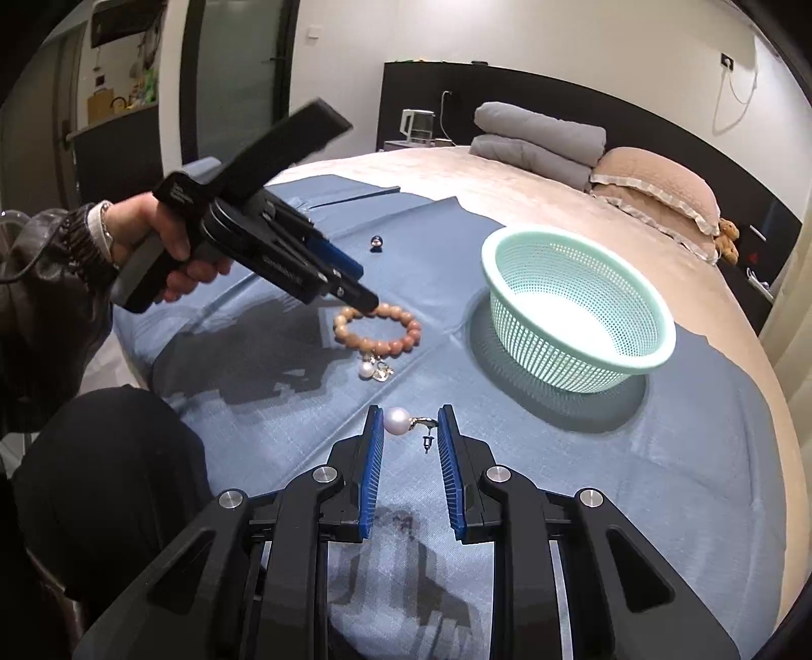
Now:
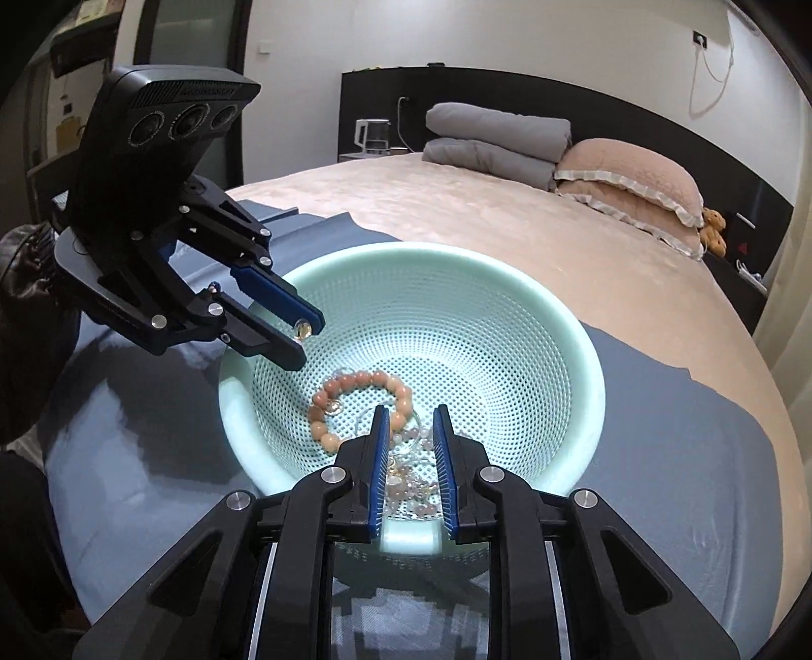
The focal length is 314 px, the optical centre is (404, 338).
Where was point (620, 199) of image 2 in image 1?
[647, 204]
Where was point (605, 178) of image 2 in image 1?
[635, 185]
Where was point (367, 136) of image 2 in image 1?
[412, 126]
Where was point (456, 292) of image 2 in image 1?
[577, 262]
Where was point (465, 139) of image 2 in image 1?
[511, 138]
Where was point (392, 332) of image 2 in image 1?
[536, 285]
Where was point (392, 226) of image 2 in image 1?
[488, 212]
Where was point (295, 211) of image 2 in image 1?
[396, 189]
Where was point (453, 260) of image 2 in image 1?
[578, 242]
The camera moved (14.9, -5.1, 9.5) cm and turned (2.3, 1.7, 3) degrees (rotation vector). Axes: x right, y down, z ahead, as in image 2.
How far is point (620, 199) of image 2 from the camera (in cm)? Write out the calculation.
Match in image 1: (647, 204)
Lens distortion: too large to triangulate
Estimated depth ≈ 90.7 cm
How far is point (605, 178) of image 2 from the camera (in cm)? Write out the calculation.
Match in image 1: (635, 185)
Lens distortion: too large to triangulate
Estimated depth ≈ 89.8 cm
